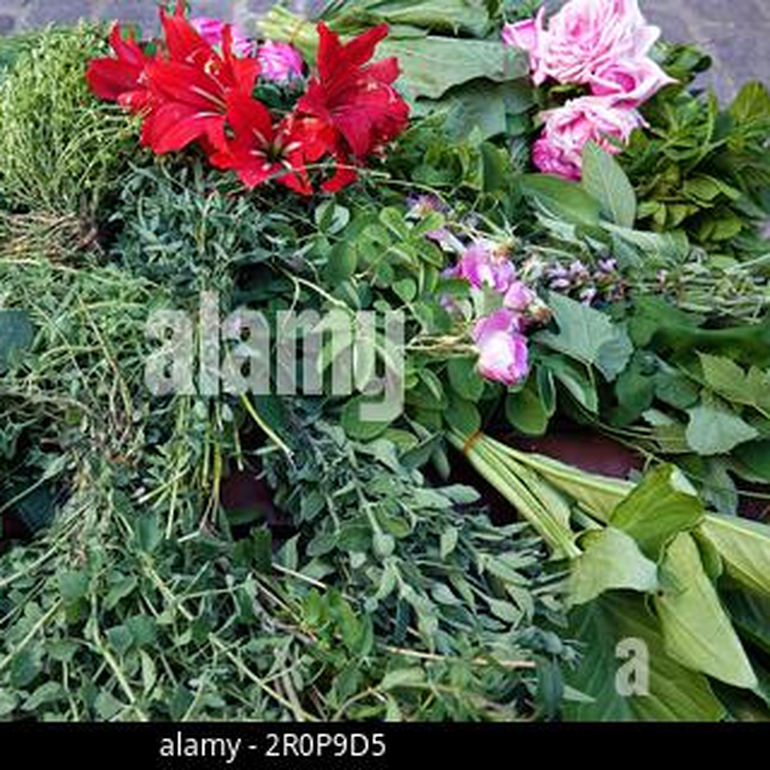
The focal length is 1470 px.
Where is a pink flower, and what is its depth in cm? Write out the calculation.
Location: (581, 133)
Endpoints: (535, 160), (631, 109)
Size in the image = √((631 - 535)² + (160 - 109)²) = 109 px
Physical size ≈ 10.3 cm
Depth = focal length · physical size / size in the image = 1470 · 10.3 / 109 = 138.9 cm
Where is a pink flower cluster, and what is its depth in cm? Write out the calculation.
Location: (501, 321)
Endpoints: (484, 241), (513, 383)
Size in the image = √((513 - 484)² + (383 - 241)²) = 145 px
Physical size ≈ 11.2 cm
Depth = focal length · physical size / size in the image = 1470 · 11.2 / 145 = 113.5 cm
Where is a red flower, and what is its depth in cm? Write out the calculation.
Location: (357, 92)
Endpoints: (326, 25), (376, 147)
Size in the image = √((376 - 326)² + (147 - 25)²) = 132 px
Physical size ≈ 10.9 cm
Depth = focal length · physical size / size in the image = 1470 · 10.9 / 132 = 121.4 cm
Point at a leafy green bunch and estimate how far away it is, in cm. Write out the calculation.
Location: (56, 128)
Endpoints: (54, 210), (58, 30)
Size in the image = √((58 - 54)² + (210 - 30)²) = 180 px
Physical size ≈ 14.9 cm
Depth = focal length · physical size / size in the image = 1470 · 14.9 / 180 = 121.7 cm
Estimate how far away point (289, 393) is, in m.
1.151
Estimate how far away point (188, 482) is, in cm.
108.9
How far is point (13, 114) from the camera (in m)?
1.204
